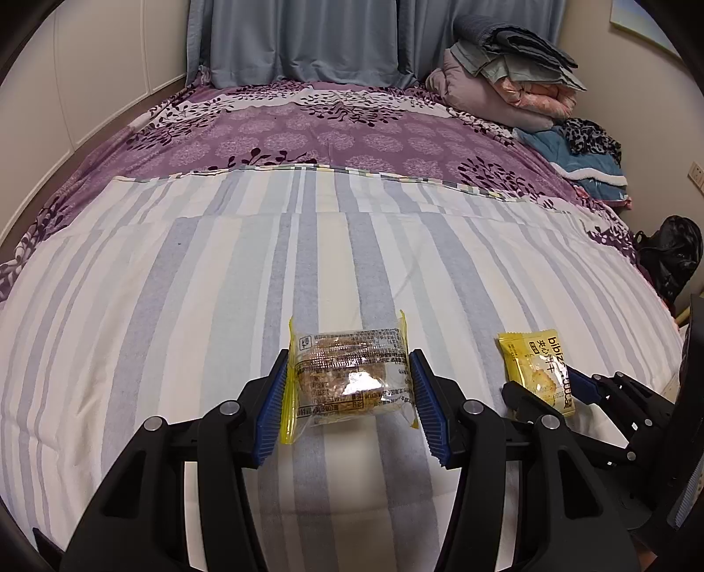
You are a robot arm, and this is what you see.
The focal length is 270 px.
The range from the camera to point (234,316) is 7 inches.
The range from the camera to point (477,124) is 32 inches.
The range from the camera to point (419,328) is 8 inches.
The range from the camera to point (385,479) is 5 inches.
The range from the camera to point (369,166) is 19 inches.
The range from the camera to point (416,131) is 26 inches.
